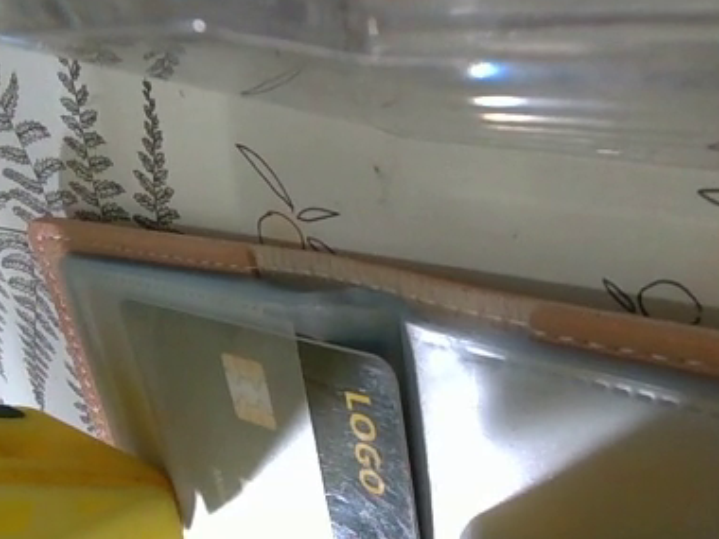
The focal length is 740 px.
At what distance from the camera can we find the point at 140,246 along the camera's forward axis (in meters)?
0.122

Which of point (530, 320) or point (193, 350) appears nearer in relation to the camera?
point (530, 320)

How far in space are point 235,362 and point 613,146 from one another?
0.065 metres

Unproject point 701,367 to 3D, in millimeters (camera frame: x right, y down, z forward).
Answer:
(33, 9, 70)

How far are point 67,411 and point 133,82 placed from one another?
95 millimetres

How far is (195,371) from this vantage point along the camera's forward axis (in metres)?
0.118

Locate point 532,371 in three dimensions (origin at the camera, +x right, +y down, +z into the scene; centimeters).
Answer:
(1.9, 1.1, 8.1)

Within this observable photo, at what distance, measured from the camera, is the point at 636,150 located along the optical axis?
6.8 centimetres

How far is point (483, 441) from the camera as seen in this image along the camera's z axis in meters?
0.088

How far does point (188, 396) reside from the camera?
0.122 meters

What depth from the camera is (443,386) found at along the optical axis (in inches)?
3.51

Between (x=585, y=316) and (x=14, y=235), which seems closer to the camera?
(x=585, y=316)

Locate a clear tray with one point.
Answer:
(506, 31)

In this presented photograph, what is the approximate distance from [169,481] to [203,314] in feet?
0.135

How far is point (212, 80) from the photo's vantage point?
3.91 inches

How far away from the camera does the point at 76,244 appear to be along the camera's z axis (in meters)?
0.135

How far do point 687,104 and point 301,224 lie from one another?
5.1 centimetres

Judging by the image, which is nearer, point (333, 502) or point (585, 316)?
point (585, 316)
